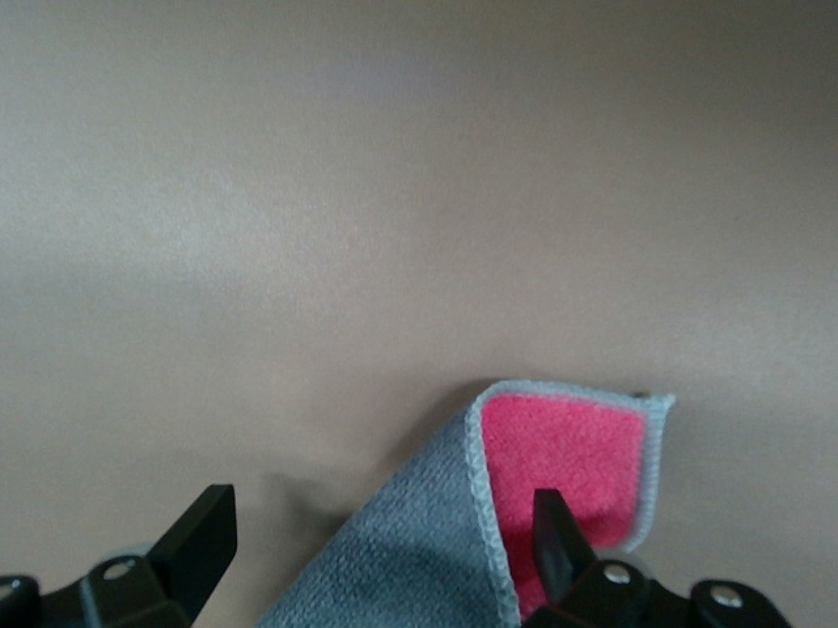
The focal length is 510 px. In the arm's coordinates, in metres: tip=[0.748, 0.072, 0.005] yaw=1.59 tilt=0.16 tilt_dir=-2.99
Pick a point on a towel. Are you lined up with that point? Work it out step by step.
Towel: at (435, 555)
Where the gripper would land: (388, 500)
Error right in the picture ≈ 0.015 m
Error up in the picture ≈ -0.012 m
Picture right, in the arm's axes = (cos(yaw), sin(yaw)) = (cos(1.59), sin(1.59)) = (-0.019, 1.000)
Picture up, in the arm's axes = (-sin(yaw), cos(yaw)) = (-1.000, -0.019)
Move = error right × picture right + error up × picture up = 0.015 × (-0.019, 1.000) + (-0.012) × (-1.000, -0.019) = (0.012, 0.015) m
New position = tip + move = (0.748, 0.072) + (0.012, 0.015) = (0.760, 0.087) m
Distance to move = √(0.012² + 0.015²) = 0.019 m
Lined up (within 0.02 m)? 0.019 < 0.02, so yes
